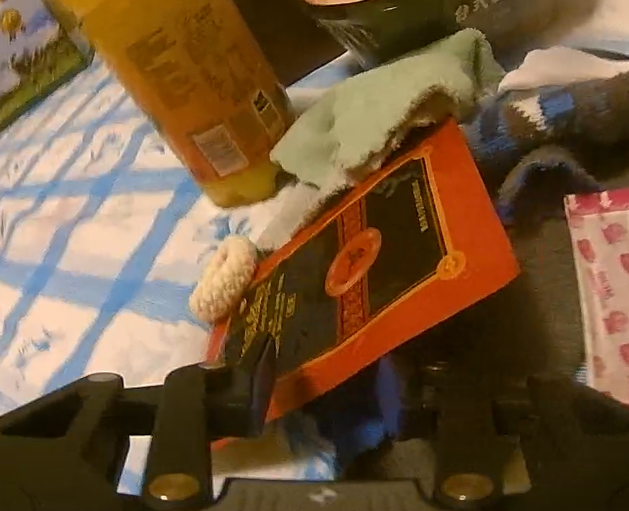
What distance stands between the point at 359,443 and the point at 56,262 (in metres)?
0.32

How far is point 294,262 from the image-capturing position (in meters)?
0.22

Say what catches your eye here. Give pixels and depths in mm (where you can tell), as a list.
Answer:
- dark grey cloth (551, 294): 175 mm
- flat red-and-black packet (369, 260): 171 mm
- cream knitted ring (225, 281)
- pink-patterned sachet (615, 294): 162 mm

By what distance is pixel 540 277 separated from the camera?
0.591ft

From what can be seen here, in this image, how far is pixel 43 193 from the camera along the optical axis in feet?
1.63

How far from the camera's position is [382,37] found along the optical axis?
0.932 feet

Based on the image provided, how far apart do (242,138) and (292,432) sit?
0.18 meters

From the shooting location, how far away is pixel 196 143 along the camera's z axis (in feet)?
0.97

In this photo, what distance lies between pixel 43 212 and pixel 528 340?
0.47 m

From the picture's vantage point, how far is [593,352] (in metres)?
0.16

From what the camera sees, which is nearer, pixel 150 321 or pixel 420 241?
pixel 420 241

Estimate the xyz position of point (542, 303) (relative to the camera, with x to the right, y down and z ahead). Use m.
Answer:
(0.086, 0.019, 0.175)

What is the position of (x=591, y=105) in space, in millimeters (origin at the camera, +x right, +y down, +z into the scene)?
(108, -57, 168)

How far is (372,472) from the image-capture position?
16.5 centimetres

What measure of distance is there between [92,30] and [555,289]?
26.5 cm

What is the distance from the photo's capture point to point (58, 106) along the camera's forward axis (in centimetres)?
72.1

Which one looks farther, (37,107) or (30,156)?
(37,107)

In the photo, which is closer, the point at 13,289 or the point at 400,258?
the point at 400,258
